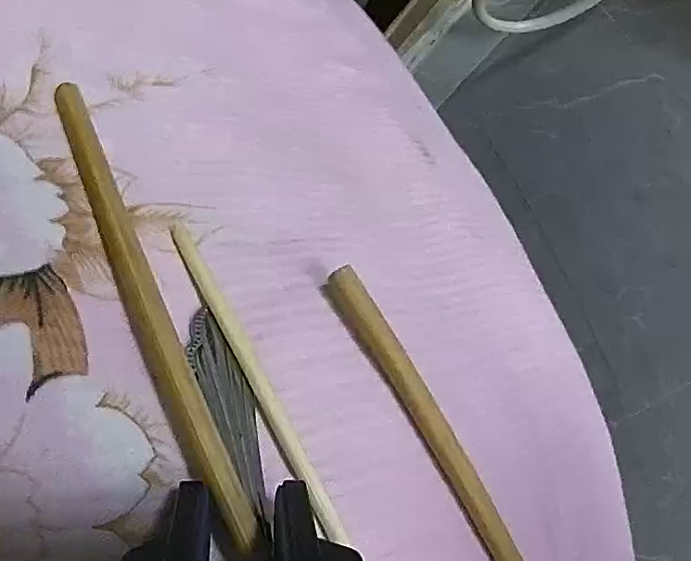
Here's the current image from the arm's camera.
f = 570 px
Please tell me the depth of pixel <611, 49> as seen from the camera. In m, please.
approximately 0.720 metres
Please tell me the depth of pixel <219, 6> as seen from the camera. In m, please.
approximately 0.248 metres
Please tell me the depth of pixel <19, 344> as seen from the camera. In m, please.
approximately 0.107 metres
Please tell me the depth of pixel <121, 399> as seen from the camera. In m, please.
approximately 0.117 metres
